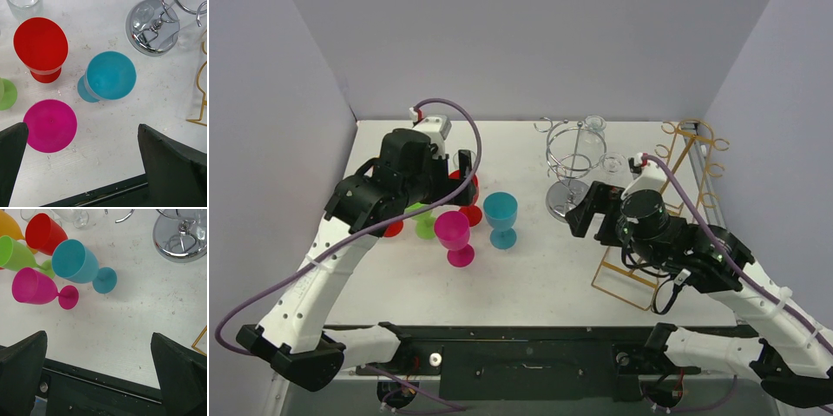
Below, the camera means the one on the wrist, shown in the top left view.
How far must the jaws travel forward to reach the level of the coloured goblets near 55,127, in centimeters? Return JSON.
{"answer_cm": 7.5}

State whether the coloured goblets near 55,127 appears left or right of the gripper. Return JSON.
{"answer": "left"}

